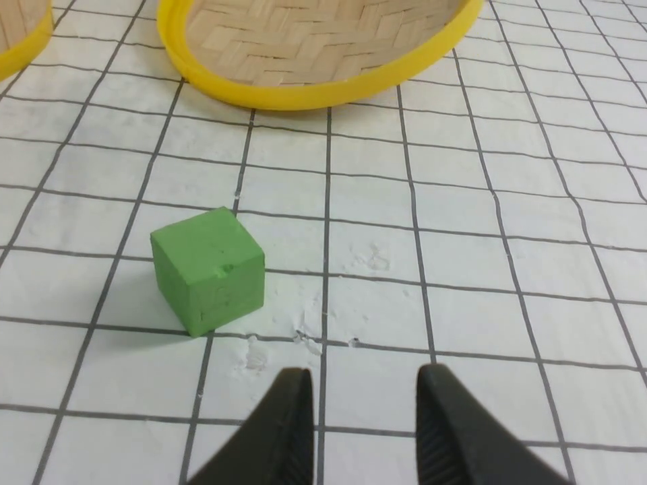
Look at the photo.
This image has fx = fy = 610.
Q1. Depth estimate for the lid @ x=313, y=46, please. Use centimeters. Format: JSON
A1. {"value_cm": 41.7}

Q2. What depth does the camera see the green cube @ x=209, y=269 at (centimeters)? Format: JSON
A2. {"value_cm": 23.7}

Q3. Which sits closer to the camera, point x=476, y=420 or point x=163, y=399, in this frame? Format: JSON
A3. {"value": "point x=476, y=420"}

